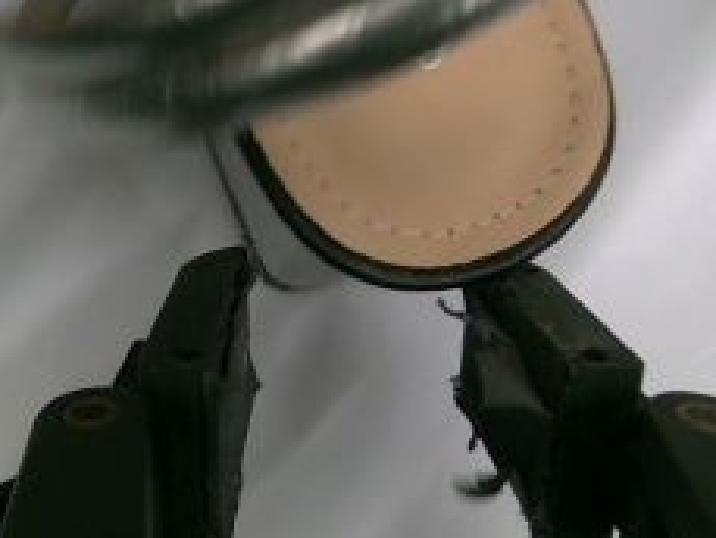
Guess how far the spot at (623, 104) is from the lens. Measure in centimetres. 15.3 centimetres
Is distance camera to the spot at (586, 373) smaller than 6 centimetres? no
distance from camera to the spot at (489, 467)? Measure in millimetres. 146 millimetres
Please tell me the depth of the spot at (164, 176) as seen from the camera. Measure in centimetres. 13.4 centimetres
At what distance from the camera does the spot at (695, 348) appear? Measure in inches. 6.1 inches
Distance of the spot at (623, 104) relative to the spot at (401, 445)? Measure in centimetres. 8.8 centimetres
